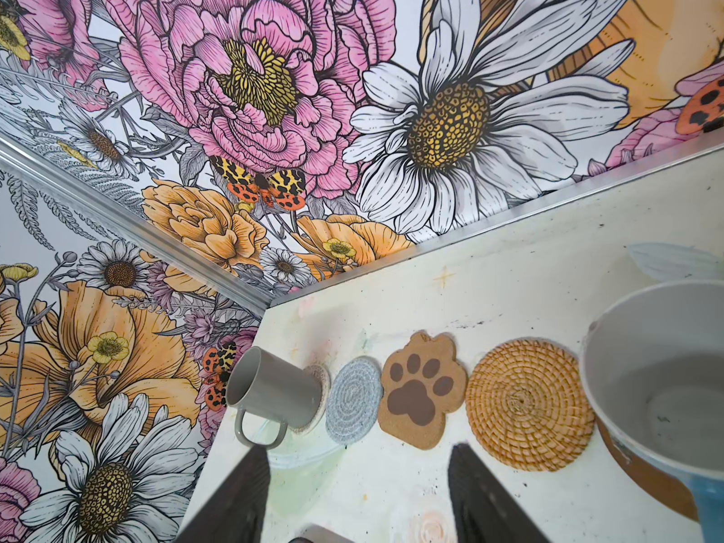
Tell me the distance between the camera and the pale coaster at (319, 375). [centimeters] Tell me briefly. The depth of the pale coaster at (319, 375) is 48.6 centimeters.
The spot at (356, 179) nearer to the lens than the dark brown coaster at (646, 484)? no
Say whether the spot at (122, 92) is located less than 60 centimeters from the camera that shot this. yes
depth of the spot at (443, 148)
[centimeters] Use a full sentence. Along the camera's viewing axis, the spot at (443, 148) is 38.0 centimeters out.
